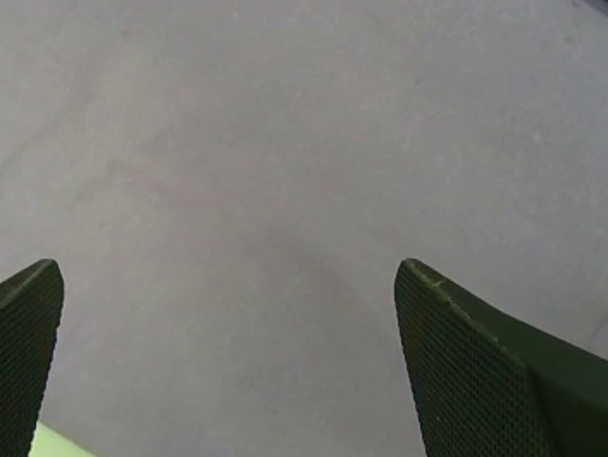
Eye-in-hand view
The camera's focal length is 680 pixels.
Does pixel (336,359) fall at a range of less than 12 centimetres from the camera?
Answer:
Nope
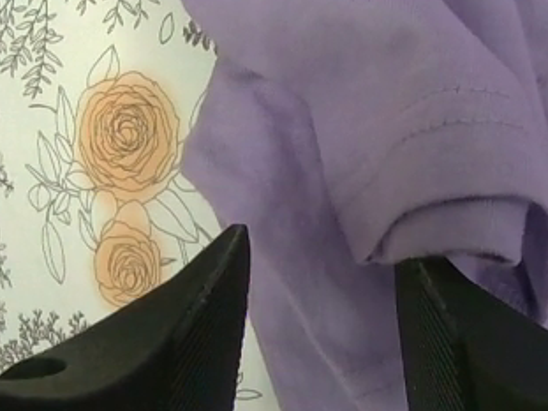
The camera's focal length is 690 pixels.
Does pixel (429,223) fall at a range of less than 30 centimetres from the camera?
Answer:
Yep
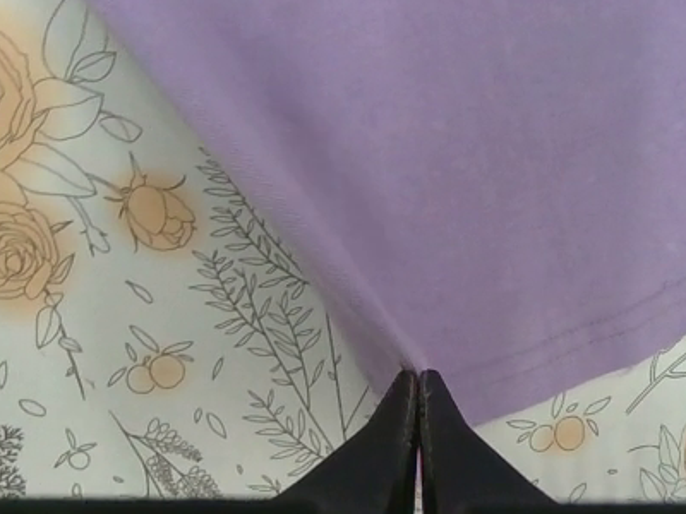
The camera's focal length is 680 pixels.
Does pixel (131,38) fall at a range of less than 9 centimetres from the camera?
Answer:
Nope
